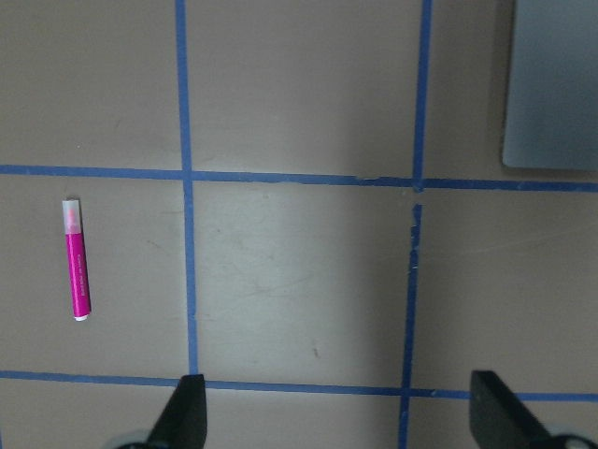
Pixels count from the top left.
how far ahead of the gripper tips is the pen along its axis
Ignoring sideways offset, the pen is ahead of the fingertips along the gripper's axis by 30.6cm.
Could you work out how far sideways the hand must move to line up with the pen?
Laterally, the pen lies away from the gripper tips by 25.8cm to the left.
